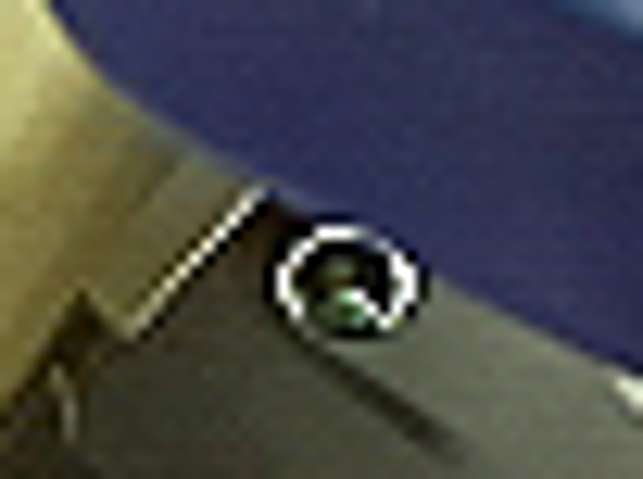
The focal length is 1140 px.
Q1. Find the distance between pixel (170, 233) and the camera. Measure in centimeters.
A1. approximately 52.0 centimeters

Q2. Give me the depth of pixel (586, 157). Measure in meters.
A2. approximately 0.080 meters

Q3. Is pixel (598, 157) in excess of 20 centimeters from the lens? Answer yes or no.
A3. no

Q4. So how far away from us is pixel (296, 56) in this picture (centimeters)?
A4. approximately 7.9 centimeters

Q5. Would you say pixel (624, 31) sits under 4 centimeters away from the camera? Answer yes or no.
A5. no

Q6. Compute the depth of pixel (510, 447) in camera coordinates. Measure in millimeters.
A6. approximately 514 millimeters

